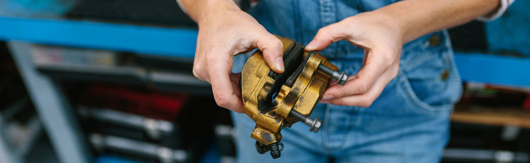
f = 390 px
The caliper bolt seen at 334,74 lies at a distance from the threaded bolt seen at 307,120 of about 5.7 cm.
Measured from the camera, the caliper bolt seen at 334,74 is 40.0 cm away.
